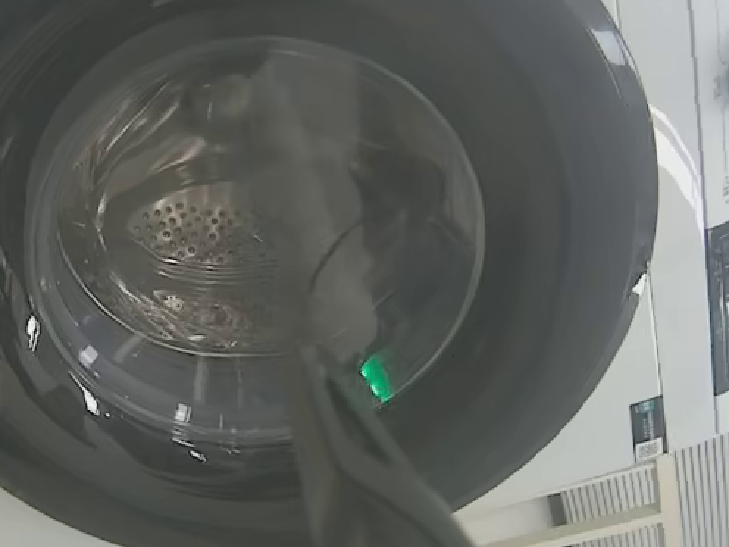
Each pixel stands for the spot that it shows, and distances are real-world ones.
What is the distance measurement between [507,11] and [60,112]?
244 millimetres

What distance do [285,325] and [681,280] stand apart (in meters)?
0.265

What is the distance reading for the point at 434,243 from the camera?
505 millimetres

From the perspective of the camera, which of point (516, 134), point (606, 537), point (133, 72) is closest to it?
point (133, 72)

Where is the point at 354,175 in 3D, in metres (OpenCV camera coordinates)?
(-0.007, -0.062, 0.487)

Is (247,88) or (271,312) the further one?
(271,312)

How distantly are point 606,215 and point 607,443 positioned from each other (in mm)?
227

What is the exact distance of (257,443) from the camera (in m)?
0.540

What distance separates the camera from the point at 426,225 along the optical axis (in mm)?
499

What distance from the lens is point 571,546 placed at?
196.5 cm

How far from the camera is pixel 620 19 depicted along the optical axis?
450mm

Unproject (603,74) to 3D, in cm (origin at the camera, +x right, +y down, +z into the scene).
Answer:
(12.3, -10.6, 43.1)

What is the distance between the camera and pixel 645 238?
0.490 meters

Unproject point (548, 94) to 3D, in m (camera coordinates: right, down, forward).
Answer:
(0.096, -0.097, 0.431)

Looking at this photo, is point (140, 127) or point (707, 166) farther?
point (707, 166)

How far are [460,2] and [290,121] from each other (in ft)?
0.402

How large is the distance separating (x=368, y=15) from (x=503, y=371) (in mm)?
252

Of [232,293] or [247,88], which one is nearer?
[247,88]

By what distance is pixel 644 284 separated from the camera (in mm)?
556

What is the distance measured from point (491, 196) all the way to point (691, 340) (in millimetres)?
212

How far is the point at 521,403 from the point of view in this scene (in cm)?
53.1

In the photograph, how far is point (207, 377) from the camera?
546mm

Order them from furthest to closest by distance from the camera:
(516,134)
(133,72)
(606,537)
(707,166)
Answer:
(606,537) → (707,166) → (516,134) → (133,72)
